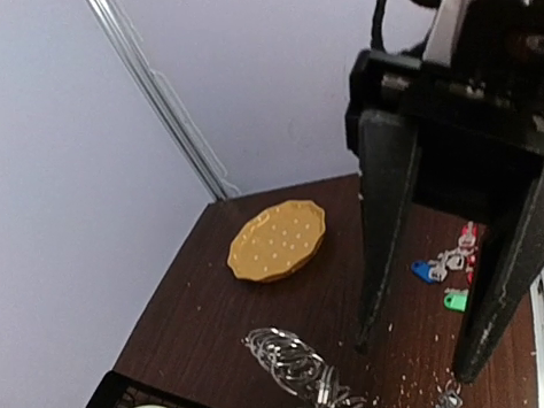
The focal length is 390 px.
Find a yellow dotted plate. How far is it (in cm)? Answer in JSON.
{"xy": [285, 236], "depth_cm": 70.5}
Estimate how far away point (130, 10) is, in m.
0.69
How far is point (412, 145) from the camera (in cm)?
11.9
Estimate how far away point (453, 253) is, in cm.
52.0
